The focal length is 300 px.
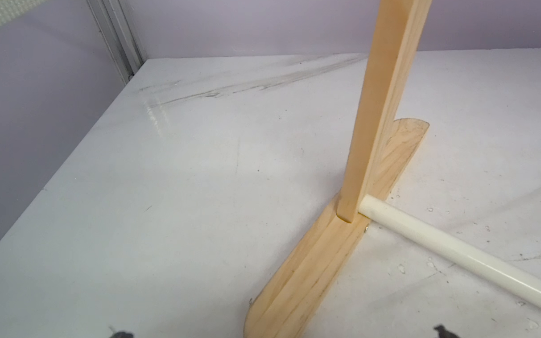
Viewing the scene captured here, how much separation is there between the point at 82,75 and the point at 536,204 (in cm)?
46.2

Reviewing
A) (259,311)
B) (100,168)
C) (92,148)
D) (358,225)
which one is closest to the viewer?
(259,311)

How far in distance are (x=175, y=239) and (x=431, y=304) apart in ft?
0.56

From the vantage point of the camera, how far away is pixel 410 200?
21.7cm

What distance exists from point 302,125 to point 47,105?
260 millimetres

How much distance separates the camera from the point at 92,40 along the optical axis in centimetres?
39.5

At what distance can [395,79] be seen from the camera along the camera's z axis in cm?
13.1

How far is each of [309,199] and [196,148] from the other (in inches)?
4.85

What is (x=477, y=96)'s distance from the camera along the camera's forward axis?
0.29m

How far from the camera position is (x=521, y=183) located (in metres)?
0.21

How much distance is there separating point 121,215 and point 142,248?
0.129 ft

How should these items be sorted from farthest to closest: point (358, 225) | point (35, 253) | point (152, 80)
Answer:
point (152, 80), point (35, 253), point (358, 225)

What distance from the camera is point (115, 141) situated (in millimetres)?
311

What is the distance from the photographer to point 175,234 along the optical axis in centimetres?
22.3

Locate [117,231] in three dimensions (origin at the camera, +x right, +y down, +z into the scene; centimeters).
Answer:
(-11.4, 4.4, 23.2)

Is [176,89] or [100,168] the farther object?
[176,89]

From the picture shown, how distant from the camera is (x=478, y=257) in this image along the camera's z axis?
17.1cm

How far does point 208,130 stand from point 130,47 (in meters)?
0.23

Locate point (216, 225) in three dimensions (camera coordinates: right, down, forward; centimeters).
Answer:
(-3.9, 3.9, 22.3)

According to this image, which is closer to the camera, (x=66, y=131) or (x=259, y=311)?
(x=259, y=311)

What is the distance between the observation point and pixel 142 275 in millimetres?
203

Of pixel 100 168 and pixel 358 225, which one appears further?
pixel 100 168

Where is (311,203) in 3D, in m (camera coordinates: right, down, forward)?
(0.032, 0.025, 0.227)
